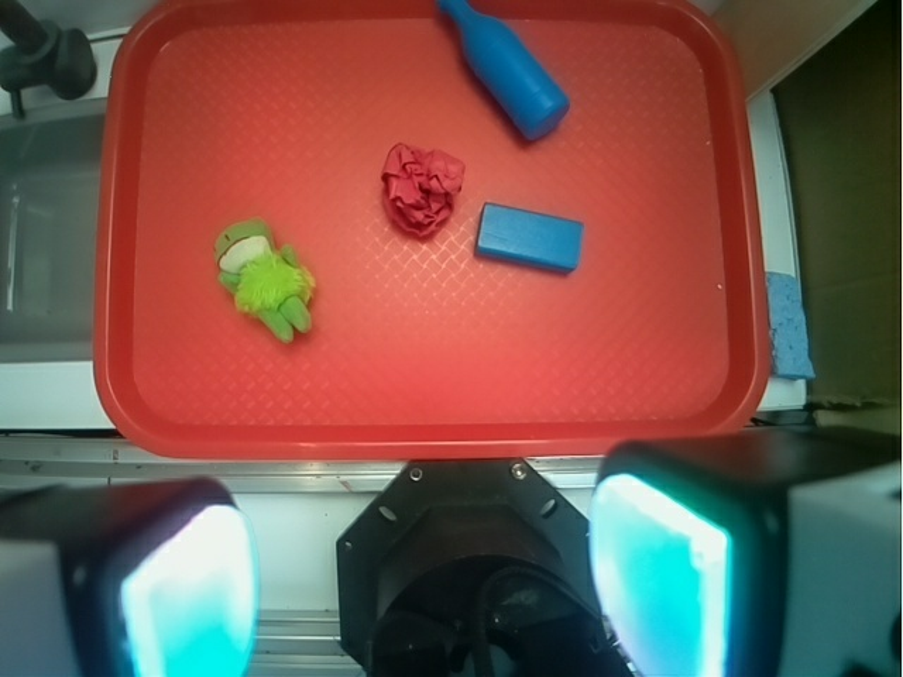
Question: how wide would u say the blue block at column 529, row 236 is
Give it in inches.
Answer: 1.3 inches.

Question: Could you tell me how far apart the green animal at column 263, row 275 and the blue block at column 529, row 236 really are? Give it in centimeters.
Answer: 15.9 centimeters.

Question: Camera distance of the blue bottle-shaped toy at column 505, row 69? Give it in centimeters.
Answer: 27.6 centimeters.

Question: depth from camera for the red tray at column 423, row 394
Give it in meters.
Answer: 0.293 meters.

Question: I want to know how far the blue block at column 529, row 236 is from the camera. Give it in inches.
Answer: 11.2 inches.

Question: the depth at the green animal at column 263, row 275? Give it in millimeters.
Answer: 254 millimeters.

